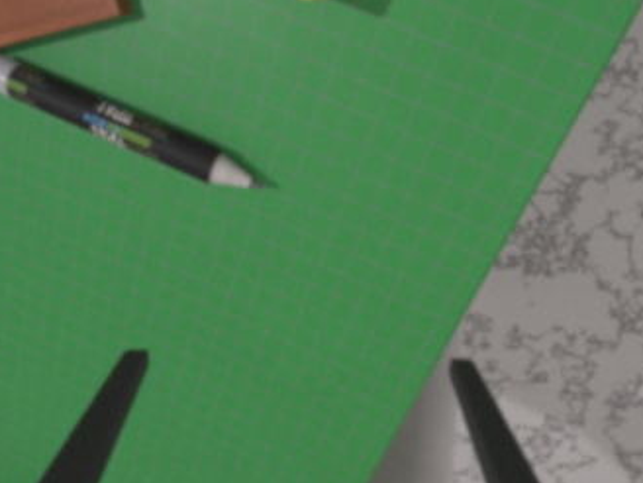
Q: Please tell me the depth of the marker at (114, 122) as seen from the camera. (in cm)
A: That's 26.0 cm.
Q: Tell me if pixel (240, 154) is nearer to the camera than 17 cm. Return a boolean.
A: False
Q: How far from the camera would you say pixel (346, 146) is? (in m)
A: Looks like 0.253 m.
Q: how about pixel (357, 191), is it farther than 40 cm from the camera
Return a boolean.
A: False
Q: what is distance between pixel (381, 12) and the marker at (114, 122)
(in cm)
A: The distance is about 12.5 cm.
